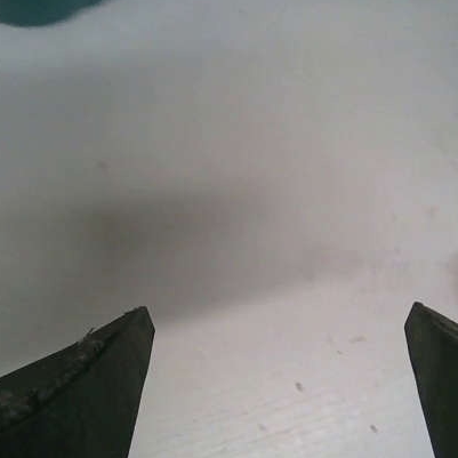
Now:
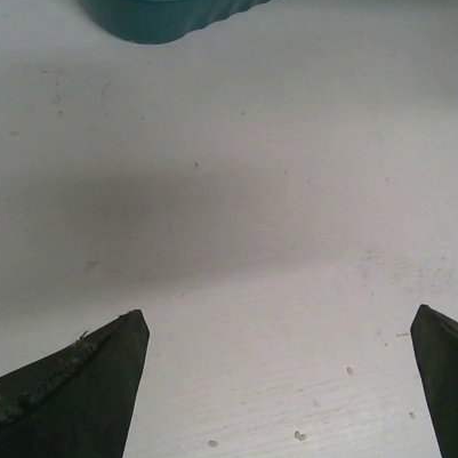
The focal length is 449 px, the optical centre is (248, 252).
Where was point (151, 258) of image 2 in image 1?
[55, 278]
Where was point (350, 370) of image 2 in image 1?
[299, 386]
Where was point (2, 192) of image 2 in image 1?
out of view
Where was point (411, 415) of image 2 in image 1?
[373, 429]
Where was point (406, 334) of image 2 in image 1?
[362, 338]
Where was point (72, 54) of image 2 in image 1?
out of view
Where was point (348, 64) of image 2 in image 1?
[277, 39]
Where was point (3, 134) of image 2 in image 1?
out of view
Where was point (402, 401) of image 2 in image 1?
[362, 414]
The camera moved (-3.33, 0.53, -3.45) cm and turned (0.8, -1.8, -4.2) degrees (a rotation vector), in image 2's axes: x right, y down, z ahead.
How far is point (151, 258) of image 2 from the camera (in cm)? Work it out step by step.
Match in image 1: (55, 278)
Lens distortion: small
Corrected for the turn = (55, 278) rotated by (-0.8, 1.8, 4.2) degrees = (70, 270)
Shift in x = 70 - 151 = -81 px
Pixels from centre = 70 - 248 = -178 px
Depth = (focal length * move right - pixels from centre * move ahead) / shift = (449 * (-3.33) - (-178) * (-3.45)) / (-81) = (-1495.17 - 614.1) / (-81) = -2109.27 / (-81) = 26.0 cm
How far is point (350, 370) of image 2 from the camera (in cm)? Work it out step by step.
Match in image 1: (299, 386)
Lens distortion: small
Corrected for the turn = (299, 386) rotated by (-0.8, 1.8, 4.2) degrees = (303, 397)
Shift in x = 303 - 350 = -47 px
Pixels from centre = 303 - 248 = 55 px
Depth = (focal length * move right - pixels from centre * move ahead) / shift = (449 * (-3.33) - 55 * (-3.45)) / (-47) = (-1495.17 - (-189.75)) / (-47) = -1305.42 / (-47) = 27.8 cm
